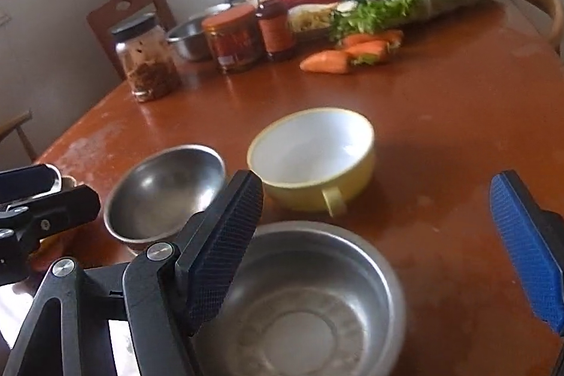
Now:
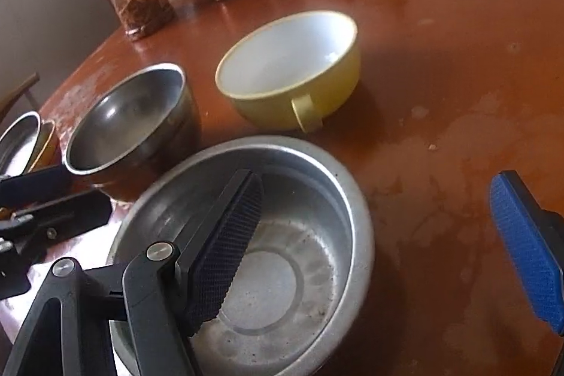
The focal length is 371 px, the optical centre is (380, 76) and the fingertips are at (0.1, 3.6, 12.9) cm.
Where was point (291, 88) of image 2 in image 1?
[323, 181]
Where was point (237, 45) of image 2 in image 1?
[263, 133]
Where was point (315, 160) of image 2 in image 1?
[342, 238]
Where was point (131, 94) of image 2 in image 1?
[165, 168]
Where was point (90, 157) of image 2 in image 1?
[129, 224]
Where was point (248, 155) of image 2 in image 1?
[285, 235]
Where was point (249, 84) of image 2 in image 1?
[280, 171]
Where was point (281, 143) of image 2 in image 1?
[313, 227]
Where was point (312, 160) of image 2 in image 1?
[340, 238]
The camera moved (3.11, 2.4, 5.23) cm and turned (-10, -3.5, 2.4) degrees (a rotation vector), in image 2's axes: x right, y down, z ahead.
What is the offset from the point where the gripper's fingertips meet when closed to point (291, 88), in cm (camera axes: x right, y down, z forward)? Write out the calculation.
Same point in image 1: (323, 181)
Lens distortion: small
With the camera's turn undone = (323, 181) rotated by (10, 3.5, -2.4) degrees = (350, 115)
Disparity in x = 350 - 291 = 59 px
Pixels from centre = 350 - 380 = -30 px
Depth = (focal length * move right - pixels from centre * move ahead) / disparity = (371 * 3.11 - (-30) * 5.23) / 59 = (1153.81 - (-156.9)) / 59 = 1310.71 / 59 = 22.2 cm
Right of the camera = (x - centre x) * depth / focal length = (291 - 380) * 22.2 / 371 = -5.3 cm
Down from the camera = (y - centre y) * depth / focal length = (88 - 76) * 22.2 / 371 = 0.7 cm
From the fingertips = (right, down, depth) - fingertips = (-5.3, 0.7, 22.2) - (0.1, 3.6, 12.9) = (-5.4, -2.9, 9.3) cm
Is that point where the fingertips would close? no
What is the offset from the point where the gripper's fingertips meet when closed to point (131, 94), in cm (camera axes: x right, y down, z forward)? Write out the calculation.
Same point in image 1: (165, 168)
Lens distortion: too large to triangulate
Estimated depth ~ 25.8 cm
Right of the camera ~ -20.7 cm
Down from the camera ~ 1.5 cm
From the fingertips = (right, down, depth) - fingertips = (-20.7, 1.5, 25.8) - (0.1, 3.6, 12.9) = (-20.8, -2.1, 12.9) cm
Is that point where the fingertips would close? no
